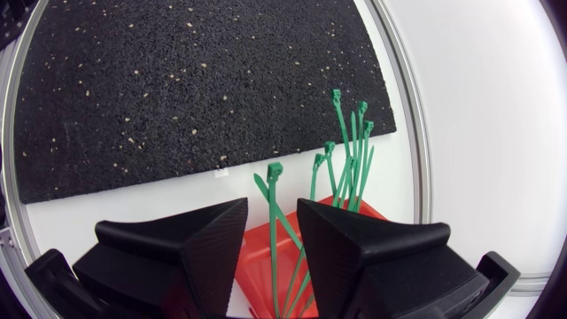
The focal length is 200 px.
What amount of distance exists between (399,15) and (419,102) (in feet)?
0.753

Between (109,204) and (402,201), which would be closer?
(109,204)

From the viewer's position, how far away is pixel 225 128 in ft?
0.642

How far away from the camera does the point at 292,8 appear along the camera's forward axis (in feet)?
0.810

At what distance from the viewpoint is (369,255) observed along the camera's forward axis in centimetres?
3.8

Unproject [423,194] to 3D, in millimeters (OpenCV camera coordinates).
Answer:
(332, 101, 356)

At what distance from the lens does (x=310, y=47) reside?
0.827 ft

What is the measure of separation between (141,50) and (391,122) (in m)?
0.387

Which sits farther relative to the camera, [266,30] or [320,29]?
[320,29]

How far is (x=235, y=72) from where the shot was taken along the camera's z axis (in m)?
0.204

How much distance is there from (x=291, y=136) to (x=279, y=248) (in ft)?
0.404

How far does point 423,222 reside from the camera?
0.353 meters

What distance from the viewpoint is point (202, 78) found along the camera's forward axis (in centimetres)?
18.8

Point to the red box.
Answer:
[255,276]

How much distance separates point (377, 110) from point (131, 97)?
0.345 m

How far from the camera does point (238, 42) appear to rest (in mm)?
208

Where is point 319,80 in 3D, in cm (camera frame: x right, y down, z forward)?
(5.9, -9.2, 25.2)

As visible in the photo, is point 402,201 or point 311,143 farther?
point 402,201
